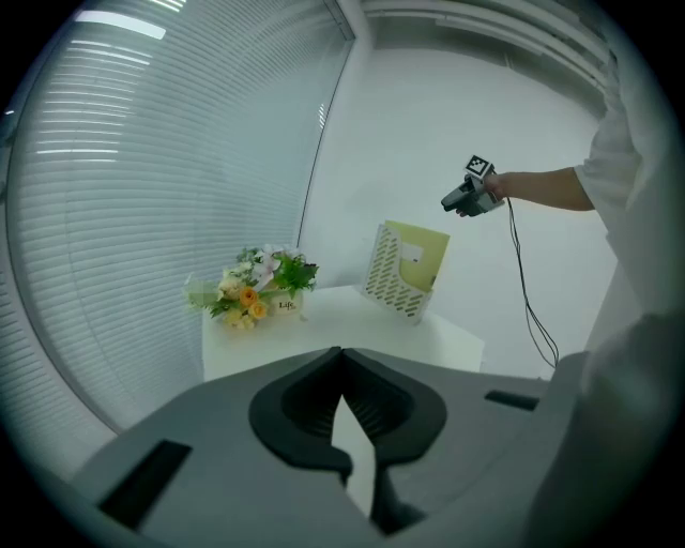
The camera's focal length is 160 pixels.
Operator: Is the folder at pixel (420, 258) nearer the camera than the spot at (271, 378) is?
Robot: no
